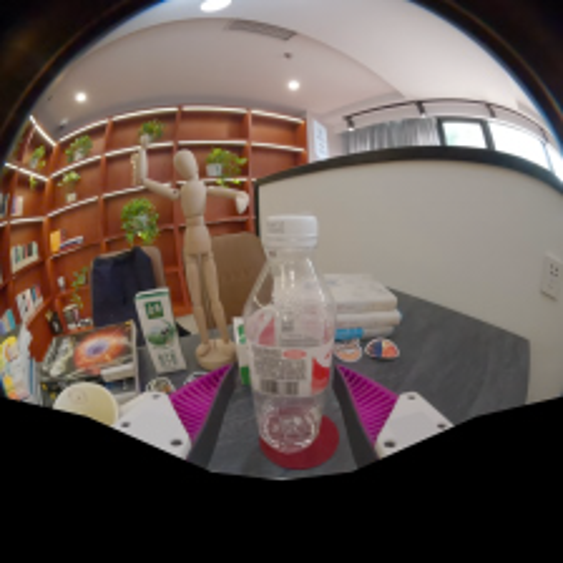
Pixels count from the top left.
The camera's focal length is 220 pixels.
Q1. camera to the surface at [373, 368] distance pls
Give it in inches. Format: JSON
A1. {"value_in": 11.9}

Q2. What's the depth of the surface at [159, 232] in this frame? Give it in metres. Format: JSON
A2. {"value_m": 1.957}

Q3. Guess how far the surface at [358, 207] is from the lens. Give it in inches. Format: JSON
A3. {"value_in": 26.5}

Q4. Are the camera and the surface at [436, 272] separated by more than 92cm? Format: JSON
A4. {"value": false}

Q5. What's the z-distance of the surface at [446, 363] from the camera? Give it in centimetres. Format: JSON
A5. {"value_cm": 27.3}

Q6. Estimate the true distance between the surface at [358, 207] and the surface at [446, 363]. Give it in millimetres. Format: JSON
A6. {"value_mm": 555}

